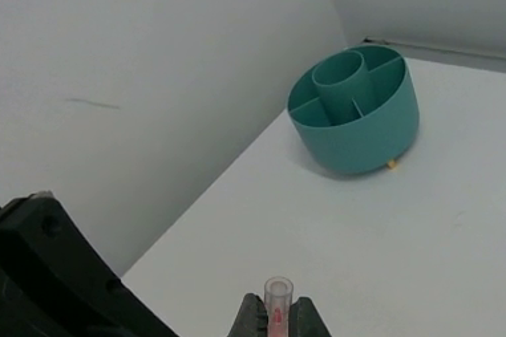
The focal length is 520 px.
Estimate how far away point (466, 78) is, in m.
0.676
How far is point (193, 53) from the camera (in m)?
0.763
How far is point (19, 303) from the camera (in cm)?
16.5
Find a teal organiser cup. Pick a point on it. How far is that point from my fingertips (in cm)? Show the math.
Where the fingertips would meet: pixel (279, 311), depth ≈ 14.9 cm
Teal organiser cup: pixel (352, 106), depth ≈ 59.5 cm
Forward = object depth − fingertip depth = 59.5 − 14.9 = 44.6 cm
Right of the fingertips ≈ 7.7 cm
Down from the fingertips ≈ -16.3 cm
Distance = √(forward² + right² + down²) = √(44.6² + 7.7² + (-16.3)²) = 48.1 cm
